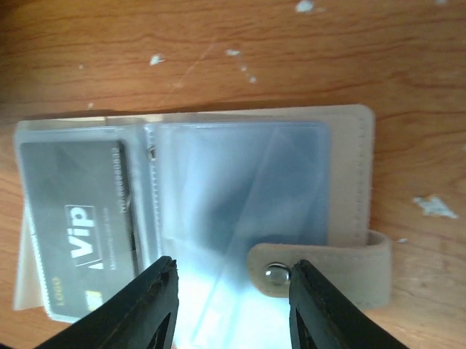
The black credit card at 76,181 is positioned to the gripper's left.
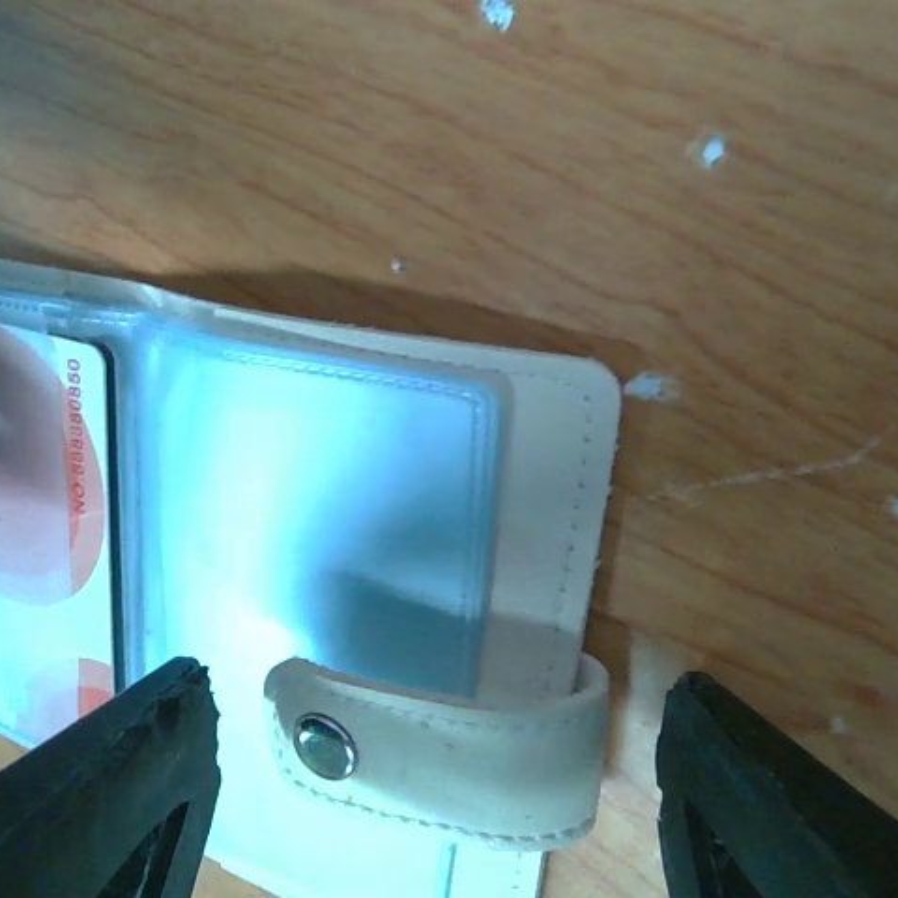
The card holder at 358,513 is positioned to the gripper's left.
